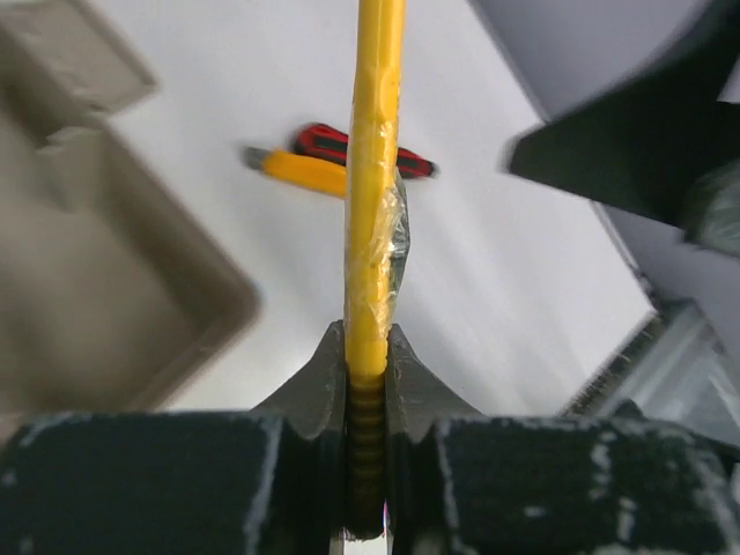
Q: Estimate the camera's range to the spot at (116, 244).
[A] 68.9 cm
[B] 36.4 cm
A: [B]
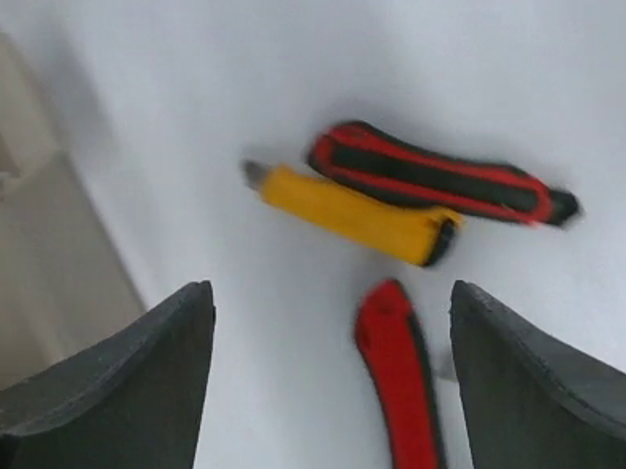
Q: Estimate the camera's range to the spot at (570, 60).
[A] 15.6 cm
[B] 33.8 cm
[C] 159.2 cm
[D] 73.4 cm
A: [B]
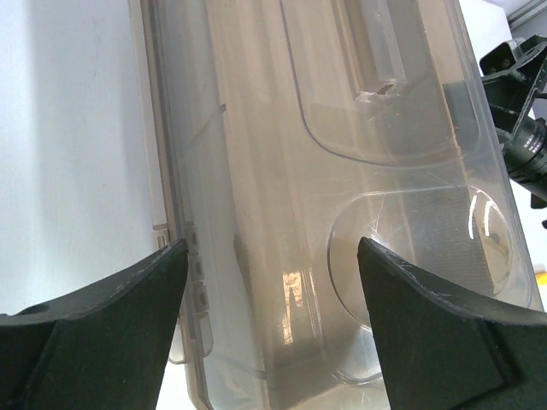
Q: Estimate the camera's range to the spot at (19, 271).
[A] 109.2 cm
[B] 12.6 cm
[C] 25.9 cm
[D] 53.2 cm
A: [C]
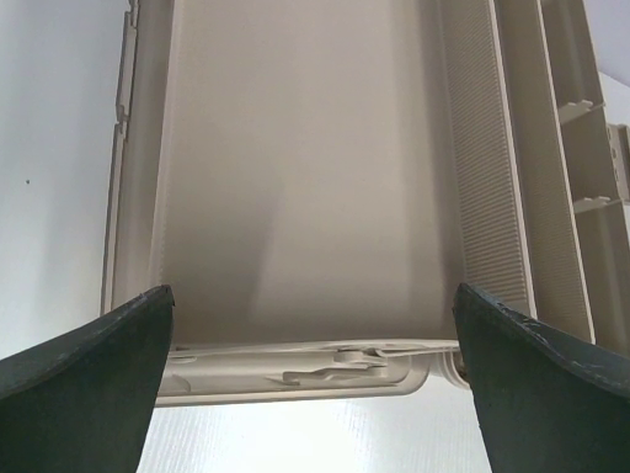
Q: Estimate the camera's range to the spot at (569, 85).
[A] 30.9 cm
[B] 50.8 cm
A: [B]
